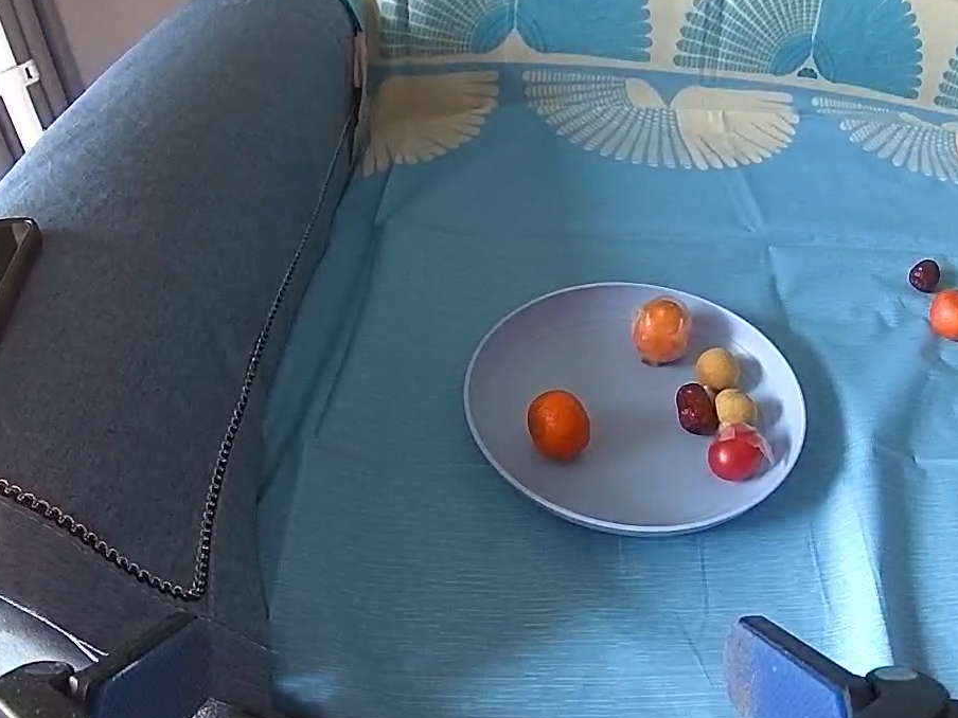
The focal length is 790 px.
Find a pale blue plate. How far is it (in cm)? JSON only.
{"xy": [561, 359], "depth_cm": 46.7}
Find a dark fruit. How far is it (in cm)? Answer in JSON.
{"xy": [925, 275], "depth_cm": 49.8}
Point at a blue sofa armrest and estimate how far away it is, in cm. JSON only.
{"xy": [158, 317], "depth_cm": 35.5}
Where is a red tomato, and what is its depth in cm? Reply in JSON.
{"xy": [735, 455], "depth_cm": 39.6}
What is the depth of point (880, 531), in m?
0.372
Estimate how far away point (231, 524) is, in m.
0.369
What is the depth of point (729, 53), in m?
0.668
